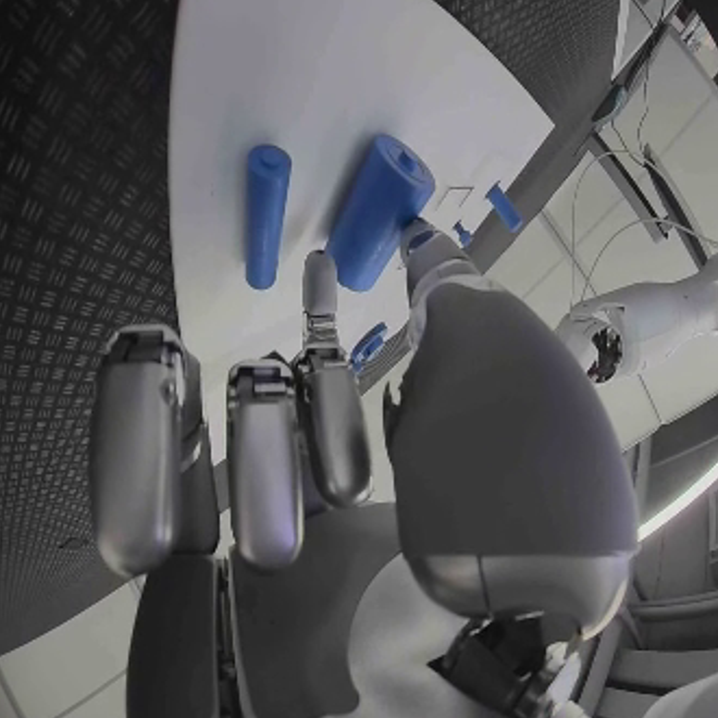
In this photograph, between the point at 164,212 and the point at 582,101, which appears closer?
the point at 164,212

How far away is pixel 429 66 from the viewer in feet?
0.318

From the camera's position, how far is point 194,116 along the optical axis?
0.062 m

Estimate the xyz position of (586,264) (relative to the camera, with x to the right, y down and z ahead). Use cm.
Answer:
(117.4, -38.1, 119.4)

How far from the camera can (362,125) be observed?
4.11 inches

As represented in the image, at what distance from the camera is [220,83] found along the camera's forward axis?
5.9cm

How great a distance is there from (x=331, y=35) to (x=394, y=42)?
28 mm

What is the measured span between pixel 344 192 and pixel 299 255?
1.39 inches

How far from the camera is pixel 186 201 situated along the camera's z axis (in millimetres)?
79

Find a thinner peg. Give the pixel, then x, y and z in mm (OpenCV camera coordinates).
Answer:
[266,212], at (-31, -38, 88)

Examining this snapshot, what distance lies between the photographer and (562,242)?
50.10 inches

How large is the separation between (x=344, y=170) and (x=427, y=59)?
5.3 cm

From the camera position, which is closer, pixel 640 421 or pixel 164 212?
pixel 164 212

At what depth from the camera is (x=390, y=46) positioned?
0.264 ft

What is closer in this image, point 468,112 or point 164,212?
point 164,212

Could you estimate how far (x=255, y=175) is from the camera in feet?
0.256

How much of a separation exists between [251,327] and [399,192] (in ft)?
0.342

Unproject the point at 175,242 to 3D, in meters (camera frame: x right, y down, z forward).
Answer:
(-0.064, -0.031, 0.087)
